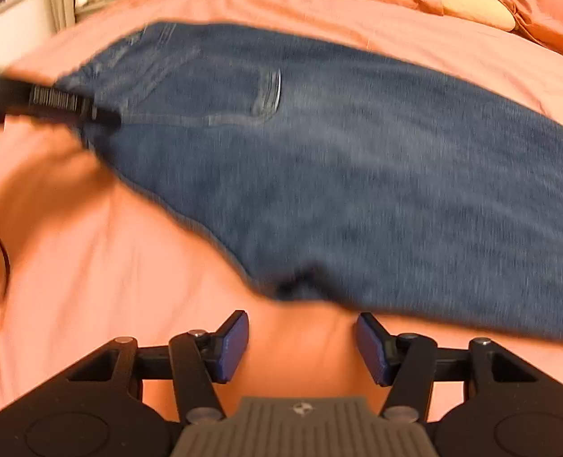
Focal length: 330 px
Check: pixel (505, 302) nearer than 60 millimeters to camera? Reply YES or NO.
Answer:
NO
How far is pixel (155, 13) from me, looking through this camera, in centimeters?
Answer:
49 centimeters
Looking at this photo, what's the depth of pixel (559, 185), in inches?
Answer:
8 inches
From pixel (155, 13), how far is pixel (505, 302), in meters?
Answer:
0.66 meters
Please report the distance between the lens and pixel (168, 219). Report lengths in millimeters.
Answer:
213 millimeters
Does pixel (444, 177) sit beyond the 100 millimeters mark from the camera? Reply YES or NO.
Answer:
YES
